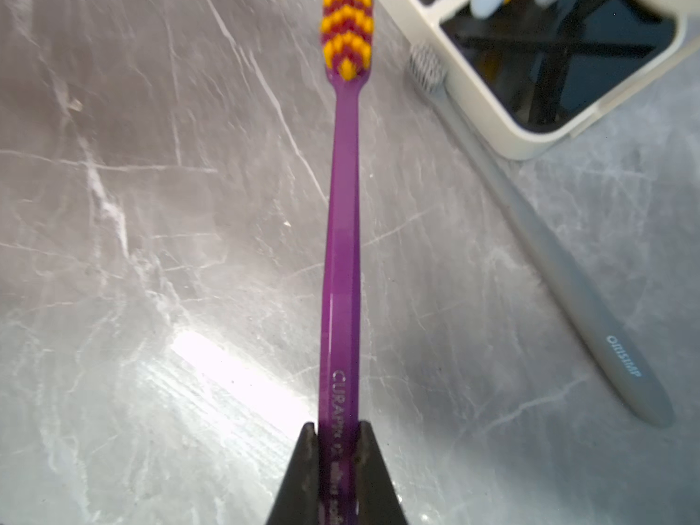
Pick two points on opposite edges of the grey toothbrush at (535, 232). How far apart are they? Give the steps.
Physical size ≈ 18.6 cm
Edge pixels: (412, 47), (665, 427)
Size in pixels = √((665 - 412)² + (427 - 47)²) = 457 px
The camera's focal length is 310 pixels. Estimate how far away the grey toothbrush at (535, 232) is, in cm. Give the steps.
Distance = focal length × physical size / size in pixels = 310 × 18.6 / 457 = 12.6 cm
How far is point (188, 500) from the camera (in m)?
0.153
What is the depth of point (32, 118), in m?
0.176
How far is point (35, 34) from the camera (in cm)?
17.9
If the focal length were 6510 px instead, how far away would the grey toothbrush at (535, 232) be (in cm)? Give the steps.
Distance = focal length × physical size / size in pixels = 6510 × 18.6 / 457 = 265.0 cm
